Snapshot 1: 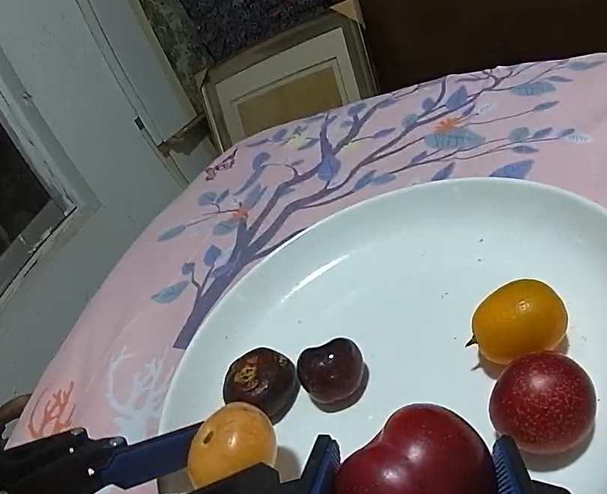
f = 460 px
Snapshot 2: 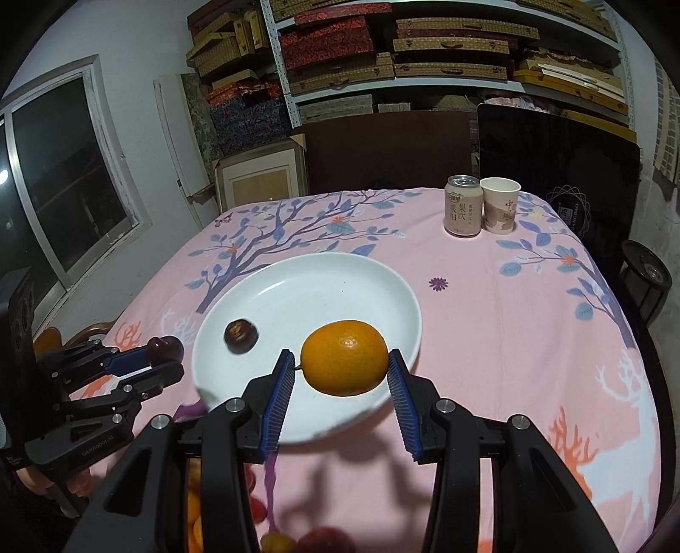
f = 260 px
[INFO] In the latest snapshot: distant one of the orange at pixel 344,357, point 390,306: point 390,306
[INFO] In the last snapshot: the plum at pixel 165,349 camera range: 6 inches
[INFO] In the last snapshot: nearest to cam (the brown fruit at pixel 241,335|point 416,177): the brown fruit at pixel 241,335
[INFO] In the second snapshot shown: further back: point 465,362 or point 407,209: point 407,209
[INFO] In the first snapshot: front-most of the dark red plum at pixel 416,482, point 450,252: the dark red plum at pixel 416,482
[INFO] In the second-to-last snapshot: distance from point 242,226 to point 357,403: 11 inches
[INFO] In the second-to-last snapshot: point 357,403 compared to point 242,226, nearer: point 357,403
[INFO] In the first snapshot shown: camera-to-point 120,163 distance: 57 inches
